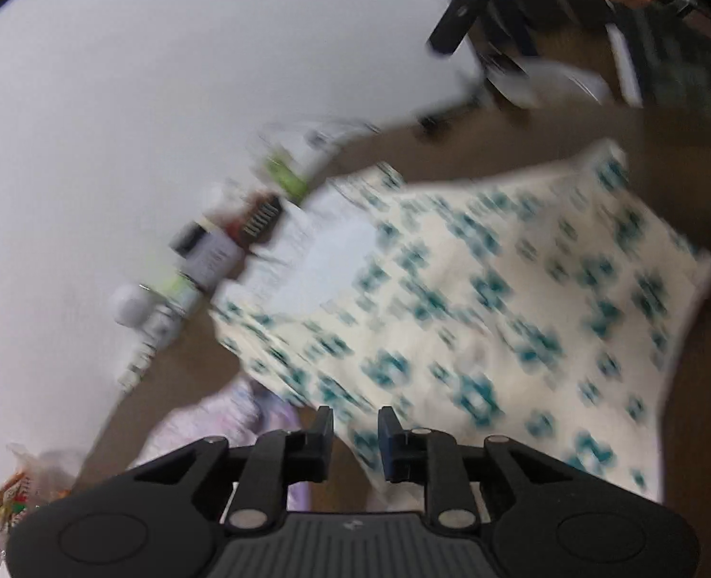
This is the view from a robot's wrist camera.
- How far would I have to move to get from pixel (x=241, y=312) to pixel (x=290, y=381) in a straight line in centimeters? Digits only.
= 14.5
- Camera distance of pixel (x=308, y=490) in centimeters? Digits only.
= 23.7
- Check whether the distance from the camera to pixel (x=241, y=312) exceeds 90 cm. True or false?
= False.
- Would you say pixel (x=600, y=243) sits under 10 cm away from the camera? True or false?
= False.
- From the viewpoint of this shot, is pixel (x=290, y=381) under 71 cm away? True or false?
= True.
